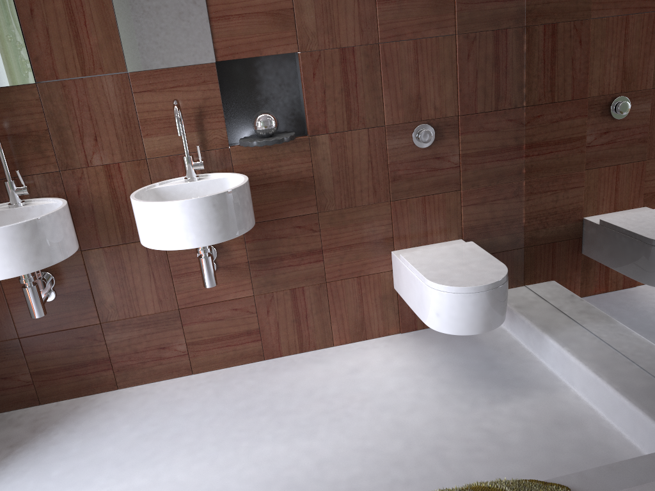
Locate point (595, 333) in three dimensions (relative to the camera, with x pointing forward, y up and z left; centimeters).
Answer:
(217, -34, -103)

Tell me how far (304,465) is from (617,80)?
5.28 ft

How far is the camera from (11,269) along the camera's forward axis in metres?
1.79

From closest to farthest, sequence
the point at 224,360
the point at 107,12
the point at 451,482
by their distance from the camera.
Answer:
the point at 451,482 → the point at 107,12 → the point at 224,360

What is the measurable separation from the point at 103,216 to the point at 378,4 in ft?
4.36

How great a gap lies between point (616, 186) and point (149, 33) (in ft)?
5.61

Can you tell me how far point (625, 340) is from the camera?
2003 mm

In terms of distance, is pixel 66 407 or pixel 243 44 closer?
pixel 243 44

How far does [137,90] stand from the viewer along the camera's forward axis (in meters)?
2.08

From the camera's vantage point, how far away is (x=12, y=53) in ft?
6.43

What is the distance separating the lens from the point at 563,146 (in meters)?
2.17

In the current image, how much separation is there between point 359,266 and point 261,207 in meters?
0.51

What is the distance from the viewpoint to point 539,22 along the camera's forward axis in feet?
7.18

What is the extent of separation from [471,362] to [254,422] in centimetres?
91

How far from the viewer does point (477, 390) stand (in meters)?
2.14

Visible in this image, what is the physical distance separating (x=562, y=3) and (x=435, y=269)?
1058 millimetres

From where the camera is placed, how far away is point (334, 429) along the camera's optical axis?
202cm

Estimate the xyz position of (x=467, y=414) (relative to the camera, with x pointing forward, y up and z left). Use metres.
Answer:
(2.02, -0.60, -0.50)

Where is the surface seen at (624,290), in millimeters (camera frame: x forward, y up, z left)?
(1963, -156, -1028)

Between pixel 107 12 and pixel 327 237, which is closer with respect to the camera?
pixel 107 12

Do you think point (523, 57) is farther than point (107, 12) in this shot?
Yes

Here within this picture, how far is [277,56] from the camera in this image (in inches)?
88.7

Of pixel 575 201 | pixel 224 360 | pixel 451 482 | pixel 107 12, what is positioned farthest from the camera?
pixel 224 360
